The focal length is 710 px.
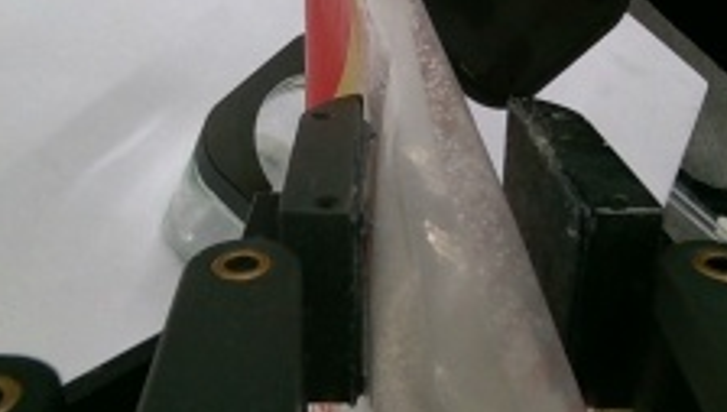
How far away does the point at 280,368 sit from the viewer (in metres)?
0.063

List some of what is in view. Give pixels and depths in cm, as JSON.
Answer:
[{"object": "pouch", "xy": [443, 293], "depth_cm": 8.1}, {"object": "jar", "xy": [248, 137], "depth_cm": 21.7}]

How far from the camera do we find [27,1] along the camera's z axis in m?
0.291

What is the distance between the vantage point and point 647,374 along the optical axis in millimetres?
80

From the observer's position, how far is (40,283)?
25.7 centimetres

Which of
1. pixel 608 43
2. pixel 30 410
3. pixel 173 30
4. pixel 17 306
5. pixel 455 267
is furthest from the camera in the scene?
pixel 608 43

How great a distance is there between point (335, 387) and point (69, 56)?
0.831ft

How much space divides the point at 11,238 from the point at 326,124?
20.0 centimetres

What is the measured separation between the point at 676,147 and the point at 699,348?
38.2cm

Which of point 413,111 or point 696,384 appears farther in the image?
point 413,111

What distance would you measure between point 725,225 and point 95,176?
1.321m

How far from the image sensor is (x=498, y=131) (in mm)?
367

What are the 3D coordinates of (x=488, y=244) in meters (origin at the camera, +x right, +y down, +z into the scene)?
(0.015, 0.004, 0.084)

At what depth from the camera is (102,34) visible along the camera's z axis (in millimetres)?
299

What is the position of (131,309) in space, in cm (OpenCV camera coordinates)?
(-8.6, 3.8, 26.6)

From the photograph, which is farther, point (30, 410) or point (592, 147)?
point (592, 147)

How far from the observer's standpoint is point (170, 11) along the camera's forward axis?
31.6 cm

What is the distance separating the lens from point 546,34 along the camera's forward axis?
0.216m
